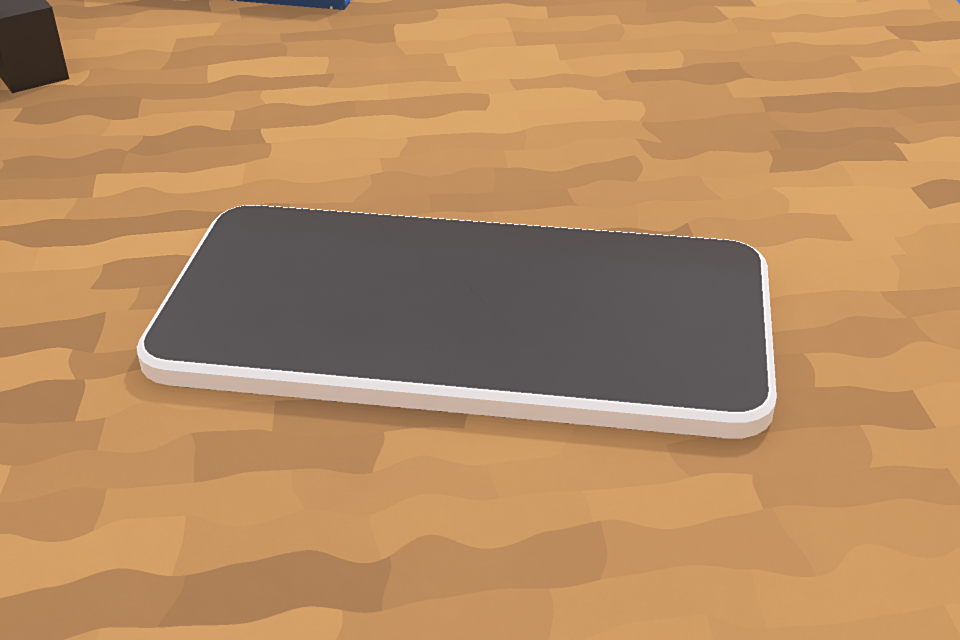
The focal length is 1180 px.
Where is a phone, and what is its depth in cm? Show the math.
Position in the image: (473, 320)
Edges: (173, 286), (772, 343)
Apparent size = √((772 - 173)² + (343 - 286)²) = 602 px
Actual size ≈ 15.8 cm
Depth = focal length · actual size / apparent size = 1180 · 15.8 / 602 = 31.0 cm
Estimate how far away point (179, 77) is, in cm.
43.9
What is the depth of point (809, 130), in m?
0.400
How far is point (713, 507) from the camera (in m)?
0.262
